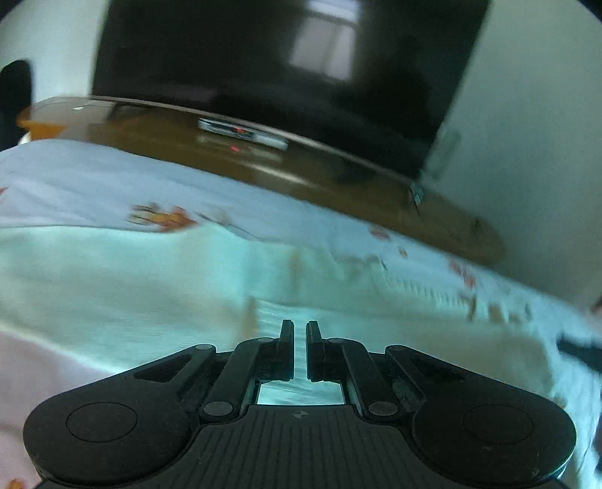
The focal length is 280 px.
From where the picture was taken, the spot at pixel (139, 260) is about 183 millimeters away.
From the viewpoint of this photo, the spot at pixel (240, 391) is 67 millimeters away.
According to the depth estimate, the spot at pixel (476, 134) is 821 millimeters from the camera.
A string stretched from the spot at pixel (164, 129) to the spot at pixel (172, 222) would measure 660 millimeters.
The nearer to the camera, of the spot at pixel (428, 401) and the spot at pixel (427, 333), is the spot at pixel (428, 401).
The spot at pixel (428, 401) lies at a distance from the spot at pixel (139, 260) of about 199 millimeters.
